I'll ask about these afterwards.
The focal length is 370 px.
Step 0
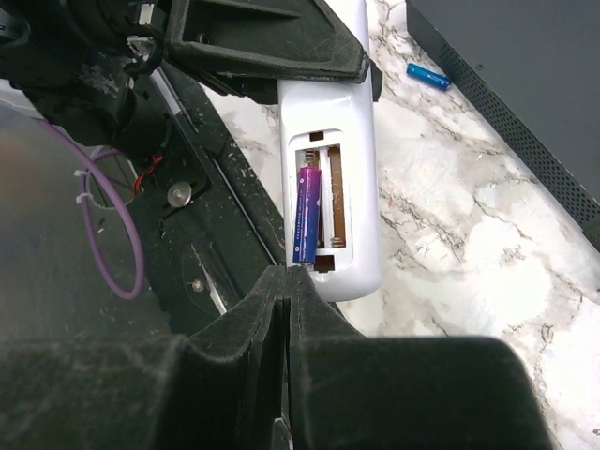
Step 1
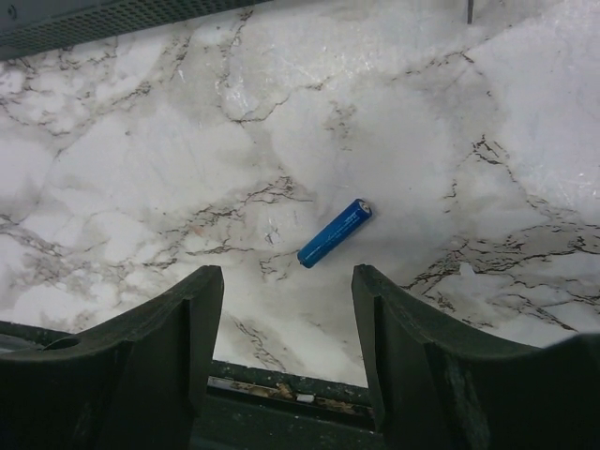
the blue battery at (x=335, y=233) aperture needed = 0.4 inches
